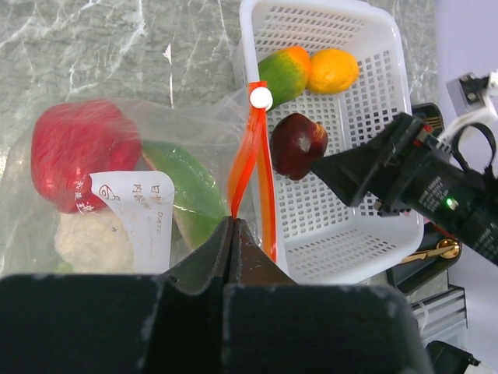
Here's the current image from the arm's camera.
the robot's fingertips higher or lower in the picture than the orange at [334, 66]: lower
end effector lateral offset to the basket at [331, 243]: right 12.9 cm
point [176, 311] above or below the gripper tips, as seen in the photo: below
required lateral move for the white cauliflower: left
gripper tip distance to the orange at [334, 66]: 36.3 cm
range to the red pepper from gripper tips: 19.4 cm
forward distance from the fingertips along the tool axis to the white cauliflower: 5.8 cm
